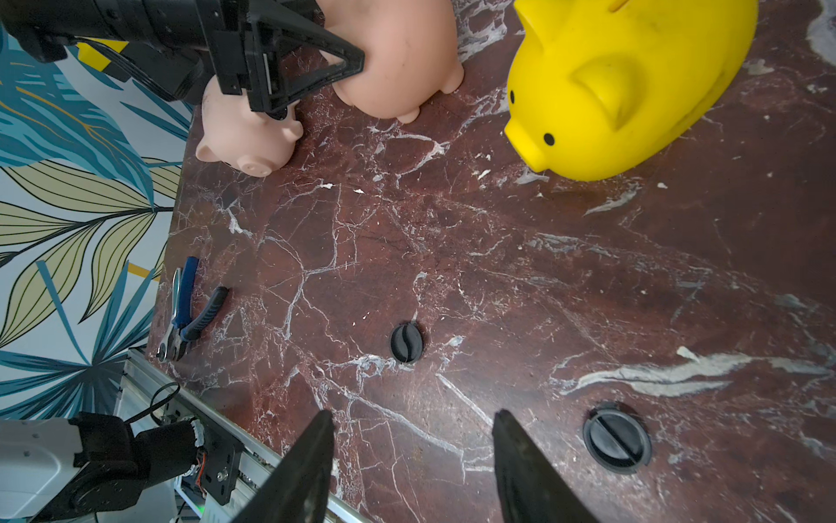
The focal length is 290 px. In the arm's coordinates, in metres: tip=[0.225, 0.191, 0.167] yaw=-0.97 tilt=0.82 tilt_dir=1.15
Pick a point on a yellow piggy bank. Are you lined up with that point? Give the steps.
Yellow piggy bank: at (622, 69)
Going straight down, the gripper lands at: (511, 367)
Offset right in the image ≈ 0.076 m
Offset up in the image ≈ 0.130 m
Image right, in the arm's axes = (cos(yaw), sin(yaw)) = (cos(-0.97), sin(-0.97)) = (0.565, -0.825)
Image up, in the arm's axes = (-sin(yaw), cos(yaw)) = (0.825, 0.565)
Move = offset right × image right + offset up × image up = 0.076 × (0.565, -0.825) + 0.130 × (0.825, 0.565) = (0.150, 0.011) m
New position = tip + move = (0.225, 0.191) + (0.150, 0.011) = (0.375, 0.202) m
Distance to move = √(0.150² + 0.011²) = 0.150 m
Lined up (within 0.02 m)? 0.150 ≥ 0.02, so no
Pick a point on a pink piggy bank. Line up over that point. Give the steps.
Pink piggy bank: at (248, 140)
Going straight down, the gripper lands at: (511, 367)
Offset right in the image ≈ -0.259 m
Offset up in the image ≈ 0.220 m
Image right, in the arm's axes = (cos(yaw), sin(yaw)) = (cos(-0.97), sin(-0.97)) = (0.565, -0.825)
Image up, in the arm's axes = (-sin(yaw), cos(yaw)) = (0.825, 0.565)
Move = offset right × image right + offset up × image up = -0.259 × (0.565, -0.825) + 0.220 × (0.825, 0.565) = (0.035, 0.338) m
New position = tip + move = (0.225, 0.191) + (0.035, 0.338) = (0.260, 0.529) m
Distance to move = √(0.035² + 0.338²) = 0.340 m
Already lined up (within 0.02 m)? 0.340 ≥ 0.02, so no
